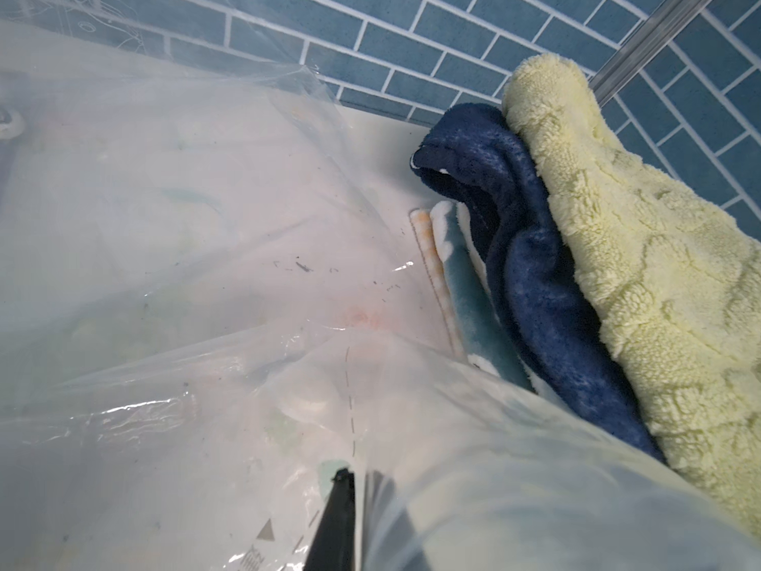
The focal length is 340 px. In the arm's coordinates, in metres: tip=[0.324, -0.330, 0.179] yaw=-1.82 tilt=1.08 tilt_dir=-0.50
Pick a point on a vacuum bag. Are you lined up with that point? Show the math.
Vacuum bag: pixel (149, 286)
Where the gripper would land if lowered straight down: (256, 497)
Gap right in the image ≈ -0.099 m
Gap up in the image ≈ 0.125 m
Image right, in the arm's axes = (cos(yaw), sin(yaw)) = (cos(-1.82), sin(-1.82)) = (-0.247, -0.969)
Image up, in the arm's axes = (-sin(yaw), cos(yaw)) = (0.969, -0.247)
Move = gap right × image right + gap up × image up = -0.099 × (-0.247, -0.969) + 0.125 × (0.969, -0.247) = (0.146, 0.065) m
Goal = tip + move = (0.324, -0.330) + (0.146, 0.065) = (0.470, -0.265) m
Distance to move = √(0.146² + 0.065²) = 0.160 m
Lined up (within 0.02 m)? 0.160 ≥ 0.02, so no
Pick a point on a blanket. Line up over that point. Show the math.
Blanket: pixel (679, 303)
Where the gripper would land if lowered straight down: (256, 497)
Gap right in the image ≈ 0.191 m
Gap up in the image ≈ 0.087 m
Image right, in the arm's axes = (cos(yaw), sin(yaw)) = (cos(-1.82), sin(-1.82)) = (-0.247, -0.969)
Image up, in the arm's axes = (-sin(yaw), cos(yaw)) = (0.969, -0.247)
Move = gap right × image right + gap up × image up = 0.191 × (-0.247, -0.969) + 0.087 × (0.969, -0.247) = (0.037, -0.207) m
Goal = tip + move = (0.324, -0.330) + (0.037, -0.207) = (0.361, -0.537) m
Distance to move = √(0.037² + (-0.207)²) = 0.210 m
Lined up to begin with (within 0.02 m)? 0.210 ≥ 0.02, so no
